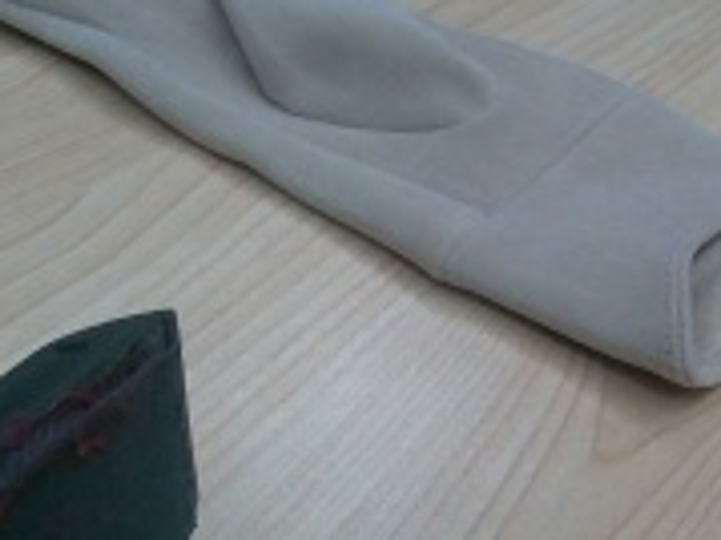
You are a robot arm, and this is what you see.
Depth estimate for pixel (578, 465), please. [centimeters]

I'd say 15 cm.

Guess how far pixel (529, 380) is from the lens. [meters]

It's about 0.17 m away.

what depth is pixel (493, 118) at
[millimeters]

It's 213 mm away.

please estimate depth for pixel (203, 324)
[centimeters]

It's roughly 18 cm from the lens.

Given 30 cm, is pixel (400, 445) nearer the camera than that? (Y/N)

Y

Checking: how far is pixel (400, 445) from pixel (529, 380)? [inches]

It comes to 1 in.

